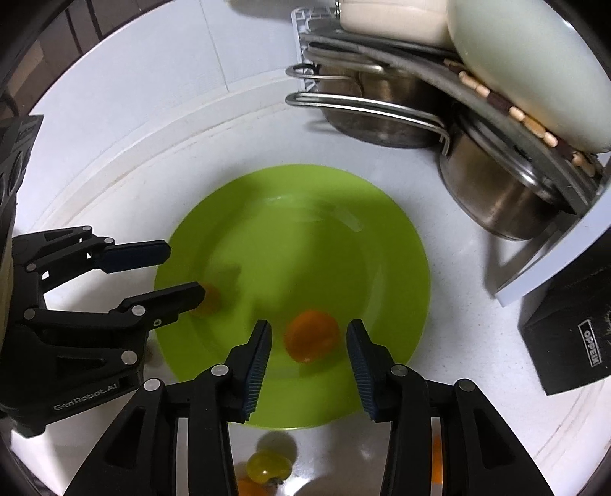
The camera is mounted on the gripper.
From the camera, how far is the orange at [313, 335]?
11.5 cm.
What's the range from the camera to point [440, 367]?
14.1 cm.
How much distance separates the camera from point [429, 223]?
19.7 cm.
